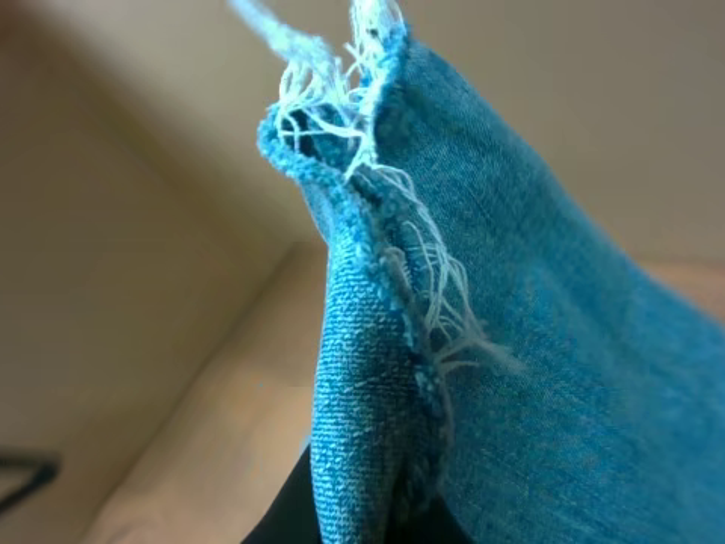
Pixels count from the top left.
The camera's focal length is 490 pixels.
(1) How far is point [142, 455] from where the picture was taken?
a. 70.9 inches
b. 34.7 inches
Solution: b
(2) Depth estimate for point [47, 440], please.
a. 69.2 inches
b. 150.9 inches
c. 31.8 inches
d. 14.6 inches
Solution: c
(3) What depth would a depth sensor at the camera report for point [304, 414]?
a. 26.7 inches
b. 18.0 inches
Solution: a
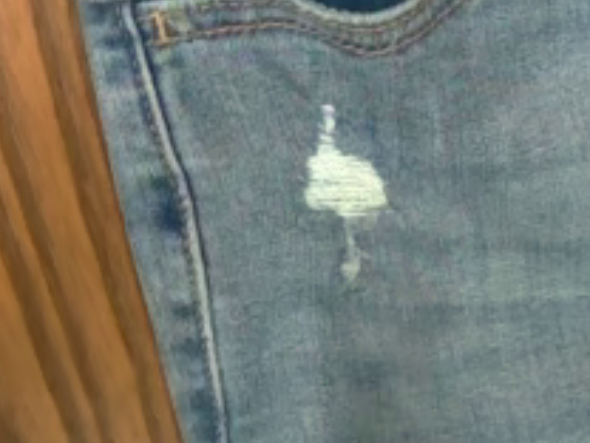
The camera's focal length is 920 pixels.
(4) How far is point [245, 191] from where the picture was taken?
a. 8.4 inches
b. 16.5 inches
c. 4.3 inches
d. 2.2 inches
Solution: a
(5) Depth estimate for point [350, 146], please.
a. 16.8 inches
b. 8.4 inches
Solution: b
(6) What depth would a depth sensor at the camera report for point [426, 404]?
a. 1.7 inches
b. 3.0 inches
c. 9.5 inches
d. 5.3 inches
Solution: c
